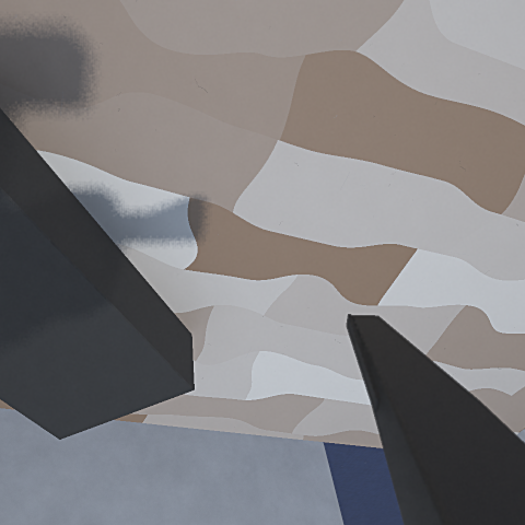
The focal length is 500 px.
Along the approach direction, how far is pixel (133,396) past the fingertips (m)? Pixel (133,396): 0.143 m.
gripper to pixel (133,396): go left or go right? The answer is left.
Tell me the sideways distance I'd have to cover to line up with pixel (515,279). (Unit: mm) Close to 238 mm right.
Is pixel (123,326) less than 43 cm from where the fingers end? Yes.
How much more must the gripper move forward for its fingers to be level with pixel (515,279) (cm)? Approximately 21.5 cm.
